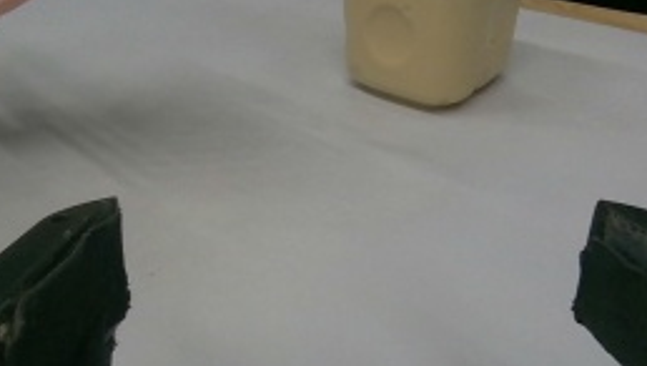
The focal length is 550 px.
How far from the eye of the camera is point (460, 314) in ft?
0.652

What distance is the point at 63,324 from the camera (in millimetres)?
70

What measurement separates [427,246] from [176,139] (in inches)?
6.16

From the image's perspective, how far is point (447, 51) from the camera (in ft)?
0.957

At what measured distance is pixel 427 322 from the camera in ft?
0.644

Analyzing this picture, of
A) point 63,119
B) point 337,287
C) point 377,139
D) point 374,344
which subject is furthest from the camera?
point 63,119

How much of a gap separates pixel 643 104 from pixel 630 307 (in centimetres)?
28.0

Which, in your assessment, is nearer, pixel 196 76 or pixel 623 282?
pixel 623 282

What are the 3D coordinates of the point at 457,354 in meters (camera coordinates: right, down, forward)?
(0.045, 0.058, 0.185)

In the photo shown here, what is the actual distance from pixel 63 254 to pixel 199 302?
0.140m

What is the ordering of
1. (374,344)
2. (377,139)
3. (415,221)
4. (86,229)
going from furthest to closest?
(377,139), (415,221), (374,344), (86,229)

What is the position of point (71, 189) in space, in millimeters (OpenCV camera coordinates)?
(-128, 3, 270)

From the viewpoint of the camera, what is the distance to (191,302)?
207 millimetres

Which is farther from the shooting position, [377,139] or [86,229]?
[377,139]

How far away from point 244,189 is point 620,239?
20.0 centimetres

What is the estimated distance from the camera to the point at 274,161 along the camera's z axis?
0.929 feet

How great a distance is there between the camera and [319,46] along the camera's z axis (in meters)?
0.406

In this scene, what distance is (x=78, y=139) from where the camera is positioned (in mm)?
309

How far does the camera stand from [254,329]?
19.5 centimetres

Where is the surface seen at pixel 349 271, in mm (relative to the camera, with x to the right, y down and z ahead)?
(10, 35, 217)

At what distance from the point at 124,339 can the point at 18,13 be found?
0.431 m

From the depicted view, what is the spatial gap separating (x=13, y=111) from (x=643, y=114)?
0.377m

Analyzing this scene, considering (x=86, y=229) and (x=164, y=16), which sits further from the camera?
(x=164, y=16)
